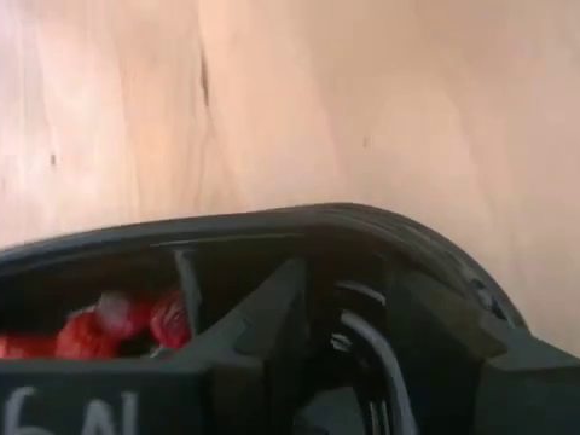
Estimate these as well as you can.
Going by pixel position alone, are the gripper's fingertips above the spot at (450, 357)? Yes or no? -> yes
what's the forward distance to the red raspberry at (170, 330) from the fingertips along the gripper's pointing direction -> 1.4 centimetres
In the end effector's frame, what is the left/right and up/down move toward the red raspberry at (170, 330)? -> 5.9 centimetres to the left and 2.6 centimetres down
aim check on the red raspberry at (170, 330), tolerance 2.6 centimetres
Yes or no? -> no
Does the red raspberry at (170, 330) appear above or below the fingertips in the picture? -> below
